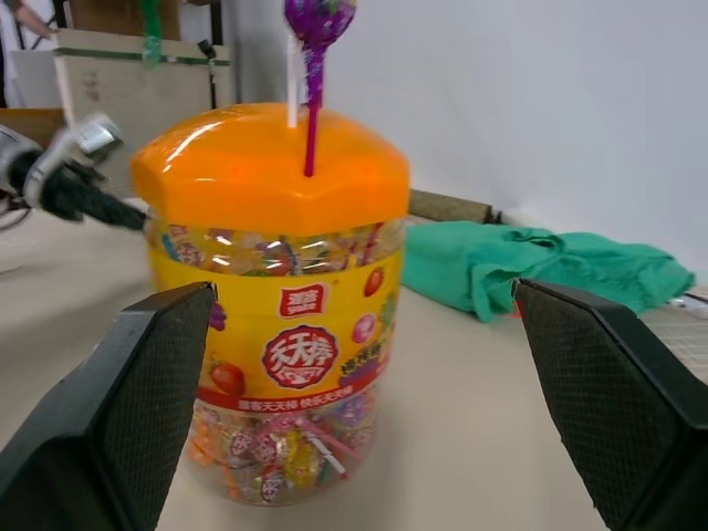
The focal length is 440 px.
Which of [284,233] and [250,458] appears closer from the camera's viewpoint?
[284,233]

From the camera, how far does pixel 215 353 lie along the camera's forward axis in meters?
0.19

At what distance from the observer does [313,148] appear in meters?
0.17

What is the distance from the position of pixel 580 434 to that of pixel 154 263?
174 millimetres

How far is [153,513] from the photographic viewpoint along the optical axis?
6.8 centimetres

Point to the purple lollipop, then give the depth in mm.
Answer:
(320, 17), 134 mm

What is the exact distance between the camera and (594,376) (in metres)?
0.07

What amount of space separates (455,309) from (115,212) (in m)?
0.37

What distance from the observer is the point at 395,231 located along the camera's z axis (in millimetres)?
203

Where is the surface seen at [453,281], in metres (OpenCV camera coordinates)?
(0.115, 0.019, 0.473)

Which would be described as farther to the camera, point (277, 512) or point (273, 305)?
point (277, 512)

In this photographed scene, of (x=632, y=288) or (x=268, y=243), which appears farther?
(x=632, y=288)

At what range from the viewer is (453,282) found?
0.47m

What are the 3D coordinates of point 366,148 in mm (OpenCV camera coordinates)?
(8, -51, 190)

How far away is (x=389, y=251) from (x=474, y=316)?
0.29 metres

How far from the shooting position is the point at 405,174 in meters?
0.20

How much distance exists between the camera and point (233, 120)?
190 millimetres

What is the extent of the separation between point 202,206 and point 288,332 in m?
0.06
